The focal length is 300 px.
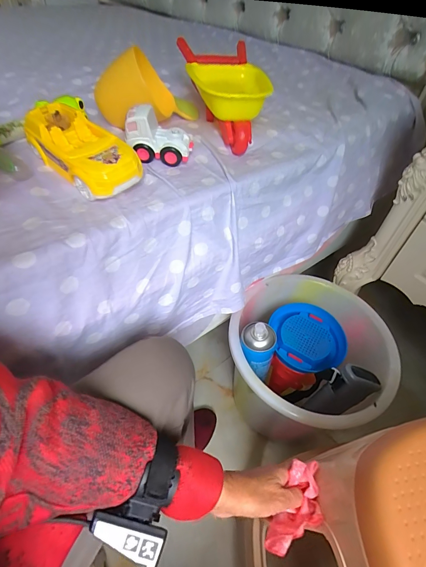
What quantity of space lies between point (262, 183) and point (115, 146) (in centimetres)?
22.4

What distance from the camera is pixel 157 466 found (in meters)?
0.27

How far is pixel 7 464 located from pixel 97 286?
0.20 meters

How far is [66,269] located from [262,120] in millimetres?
435

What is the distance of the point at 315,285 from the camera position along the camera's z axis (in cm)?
66.3

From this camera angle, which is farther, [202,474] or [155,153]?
[155,153]

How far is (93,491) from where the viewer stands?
0.25 meters

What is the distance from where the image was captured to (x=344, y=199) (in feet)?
2.03

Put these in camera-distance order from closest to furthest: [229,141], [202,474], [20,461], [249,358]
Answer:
[20,461]
[202,474]
[229,141]
[249,358]

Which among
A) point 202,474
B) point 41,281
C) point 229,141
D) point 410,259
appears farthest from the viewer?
point 410,259

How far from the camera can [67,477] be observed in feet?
0.80

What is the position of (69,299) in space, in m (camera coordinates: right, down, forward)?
(-0.172, 0.019, 0.359)

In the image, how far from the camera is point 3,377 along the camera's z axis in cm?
23.7

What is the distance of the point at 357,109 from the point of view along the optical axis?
597 mm

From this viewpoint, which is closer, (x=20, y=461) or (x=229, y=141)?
(x=20, y=461)

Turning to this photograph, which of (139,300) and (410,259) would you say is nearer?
(139,300)

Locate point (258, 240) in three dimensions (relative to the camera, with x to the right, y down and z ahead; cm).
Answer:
(7.8, -7.5, 51.6)

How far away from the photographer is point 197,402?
0.74m

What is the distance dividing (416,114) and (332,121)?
0.24 meters

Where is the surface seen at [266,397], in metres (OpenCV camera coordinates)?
(0.088, 0.189, 0.495)

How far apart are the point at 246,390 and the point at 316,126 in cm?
59.4

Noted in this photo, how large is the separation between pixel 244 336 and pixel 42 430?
0.36 meters

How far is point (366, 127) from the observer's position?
583 mm
